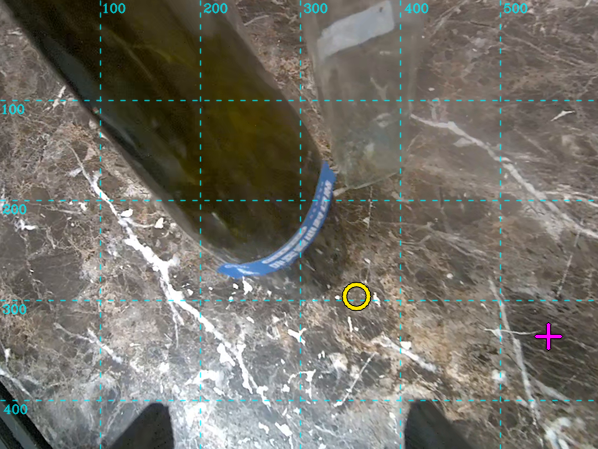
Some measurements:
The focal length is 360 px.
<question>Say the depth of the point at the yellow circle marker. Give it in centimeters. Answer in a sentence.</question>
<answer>Relative to the camera, the point at the yellow circle marker sits at a depth of 28.7 centimeters.</answer>
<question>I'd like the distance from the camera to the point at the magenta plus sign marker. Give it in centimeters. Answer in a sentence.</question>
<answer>Measured from the camera, the point at the magenta plus sign marker is 25.4 centimeters away.</answer>
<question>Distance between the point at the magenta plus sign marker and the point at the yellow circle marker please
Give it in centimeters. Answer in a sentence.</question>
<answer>A straight line from the point at the magenta plus sign marker to the point at the yellow circle marker would be 13.0 centimeters long.</answer>
